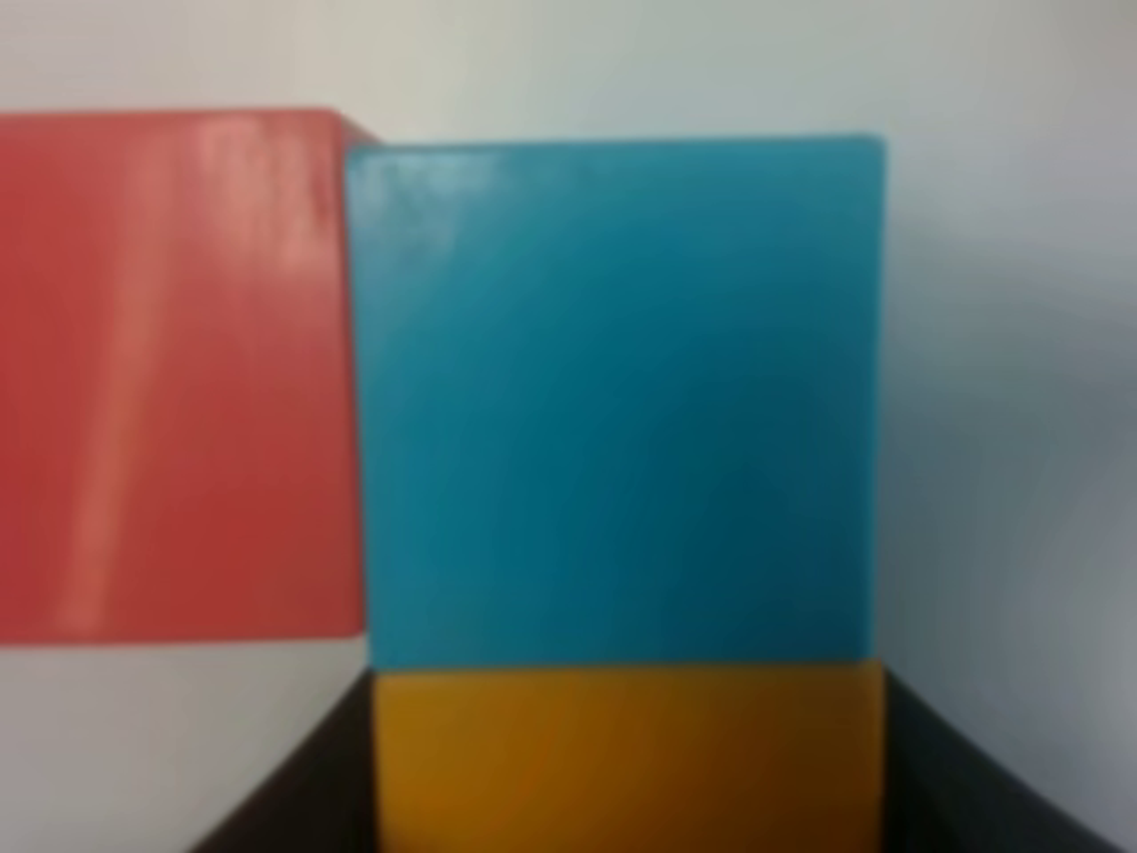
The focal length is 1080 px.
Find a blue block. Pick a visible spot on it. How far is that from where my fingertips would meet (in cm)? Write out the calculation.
Where the fingertips would meet: at (594, 697), depth: about 12.0 cm
Blue block: at (617, 338), depth: about 8.3 cm
Forward = object depth - fingertip depth = 8.3 - 12.0 = -3.7 cm
Right of the fingertips: about 0.1 cm
Down from the fingertips: about -3.7 cm
Total distance = sqrt(forward^2 + right^2 + down^2) = sqrt((-3.7)^2 + 0.1^2 + (-3.7)^2) = 5.2 cm
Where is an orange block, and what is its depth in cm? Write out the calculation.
Location: (626, 759)
Edges: (379, 757), (882, 757)
Size in pixels = 882 - 379 = 503 px
Real size: about 4.1 cm
Depth = focal length * real size / size in pixels = 1080 * 4.1 / 503 = 8.8 cm
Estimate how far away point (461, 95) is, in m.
0.118
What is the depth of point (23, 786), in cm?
12.9
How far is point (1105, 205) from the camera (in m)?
0.116
